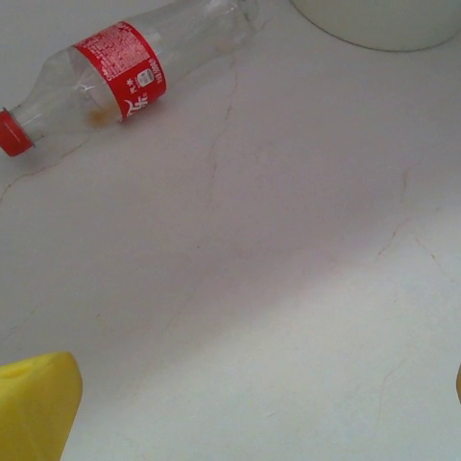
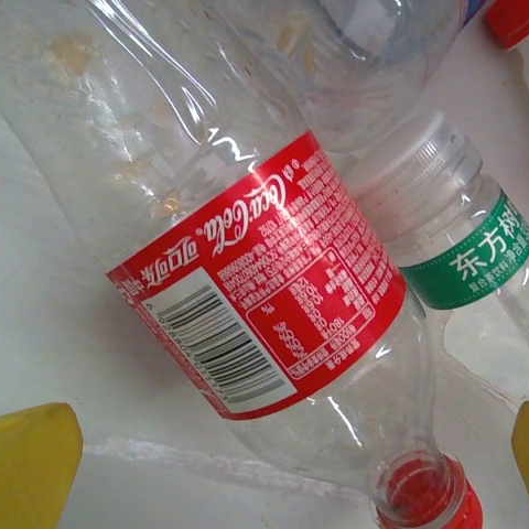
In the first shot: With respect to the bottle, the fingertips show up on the right side of the frame.
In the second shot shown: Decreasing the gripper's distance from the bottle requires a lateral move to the left.
